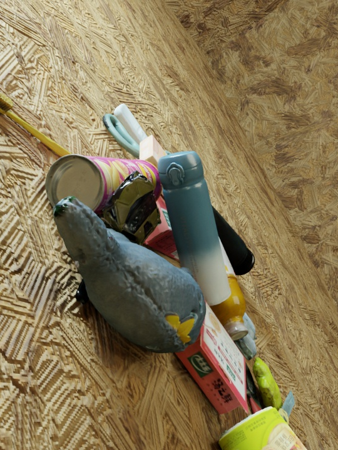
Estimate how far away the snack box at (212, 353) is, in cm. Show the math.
Edges: (207, 305), (249, 413)
True span across the view ~ 15.2 cm
Apparent span = sqrt((249 - 207)**2 + (413 - 305)**2) = 116 px
Focal length ~ 570 px
Distance from the camera = focal length * true span / apparent span = 570 * 15.2 / 116 = 74.7 cm
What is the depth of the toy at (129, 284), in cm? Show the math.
Edges: (53, 214), (205, 313)
True span across the view ~ 19.4 cm
Apparent span = sqrt((205 - 53)**2 + (313 - 214)**2) = 181 px
Distance from the camera = focal length * true span / apparent span = 570 * 19.4 / 181 = 61.1 cm
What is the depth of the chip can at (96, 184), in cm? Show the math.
Edges: (45, 180), (161, 190)
True span across the view ~ 14.3 cm
Apparent span = sqrt((161 - 45)**2 + (190 - 180)**2) = 116 px
Distance from the camera = focal length * true span / apparent span = 570 * 14.3 / 116 = 70.3 cm
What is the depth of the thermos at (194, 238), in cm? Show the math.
Edges: (176, 152), (215, 305)
True span across the view ~ 22.1 cm
Apparent span = sqrt((215 - 176)**2 + (305 - 152)**2) = 158 px
Distance from the camera = focal length * true span / apparent span = 570 * 22.1 / 158 = 79.7 cm
